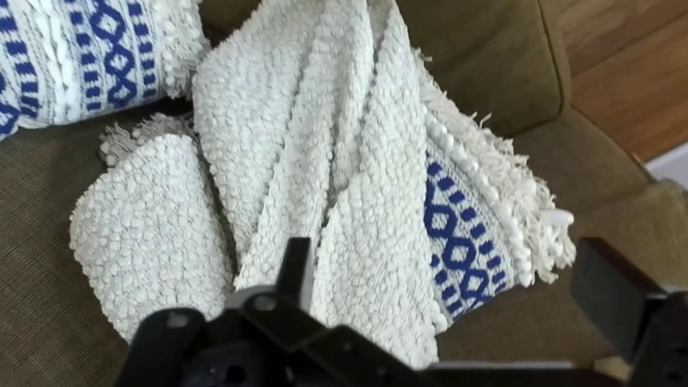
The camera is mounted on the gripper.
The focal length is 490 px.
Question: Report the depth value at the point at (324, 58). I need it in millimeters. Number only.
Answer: 596

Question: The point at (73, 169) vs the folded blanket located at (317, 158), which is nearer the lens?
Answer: folded blanket located at (317, 158)

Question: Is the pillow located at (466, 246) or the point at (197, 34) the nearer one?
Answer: pillow located at (466, 246)

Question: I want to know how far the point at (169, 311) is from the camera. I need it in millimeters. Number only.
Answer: 107

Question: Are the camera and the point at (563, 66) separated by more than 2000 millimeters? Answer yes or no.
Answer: no

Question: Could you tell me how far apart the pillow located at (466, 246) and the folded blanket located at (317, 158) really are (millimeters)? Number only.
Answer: 199

